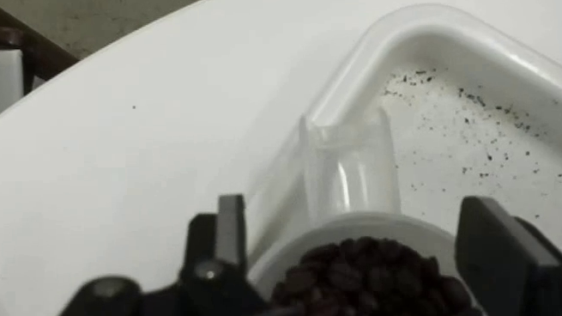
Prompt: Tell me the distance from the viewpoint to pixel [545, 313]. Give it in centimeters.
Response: 12.7 centimeters or so.

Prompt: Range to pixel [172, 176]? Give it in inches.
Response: It's about 11.7 inches away.

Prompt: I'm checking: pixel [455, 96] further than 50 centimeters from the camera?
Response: No.

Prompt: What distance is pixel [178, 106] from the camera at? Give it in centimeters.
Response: Pixel [178, 106] sits about 30.4 centimeters away.

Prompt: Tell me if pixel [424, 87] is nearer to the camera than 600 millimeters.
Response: Yes.

